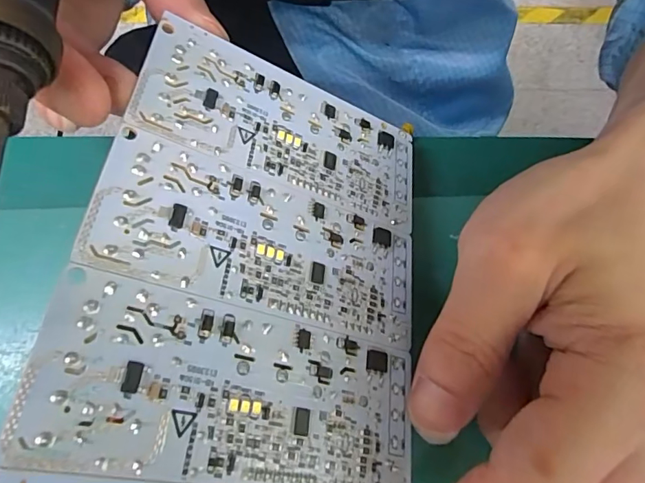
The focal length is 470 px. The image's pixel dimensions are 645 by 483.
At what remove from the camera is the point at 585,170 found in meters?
0.138

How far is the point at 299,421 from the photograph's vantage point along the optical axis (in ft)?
0.423

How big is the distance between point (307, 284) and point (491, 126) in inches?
13.86

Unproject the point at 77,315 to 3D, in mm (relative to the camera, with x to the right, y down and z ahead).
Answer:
(-56, 17, 108)

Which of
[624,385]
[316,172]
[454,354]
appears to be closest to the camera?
[624,385]

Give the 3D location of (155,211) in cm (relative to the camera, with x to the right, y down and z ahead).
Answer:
(-4.5, -0.8, 12.5)

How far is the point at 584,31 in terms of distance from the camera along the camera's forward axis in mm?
1094

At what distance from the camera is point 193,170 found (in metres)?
0.135

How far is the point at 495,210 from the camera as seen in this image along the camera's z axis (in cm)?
13.6

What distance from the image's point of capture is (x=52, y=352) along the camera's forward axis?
103mm

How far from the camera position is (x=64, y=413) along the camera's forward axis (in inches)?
3.98

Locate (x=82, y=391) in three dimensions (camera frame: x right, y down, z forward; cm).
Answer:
(-5.3, 3.2, 10.4)

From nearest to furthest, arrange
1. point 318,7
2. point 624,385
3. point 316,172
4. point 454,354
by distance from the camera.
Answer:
point 624,385, point 454,354, point 316,172, point 318,7

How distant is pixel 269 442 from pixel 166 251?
55mm

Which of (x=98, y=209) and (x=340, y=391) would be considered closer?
(x=98, y=209)

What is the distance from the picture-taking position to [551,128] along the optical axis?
103.1cm

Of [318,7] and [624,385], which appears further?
[318,7]

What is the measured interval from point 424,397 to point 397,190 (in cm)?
7.4

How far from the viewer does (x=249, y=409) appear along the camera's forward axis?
0.123 meters

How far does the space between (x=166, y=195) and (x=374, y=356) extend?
78mm

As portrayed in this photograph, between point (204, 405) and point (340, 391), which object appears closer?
point (204, 405)

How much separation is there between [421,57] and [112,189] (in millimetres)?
306

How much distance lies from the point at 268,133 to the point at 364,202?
0.042 metres
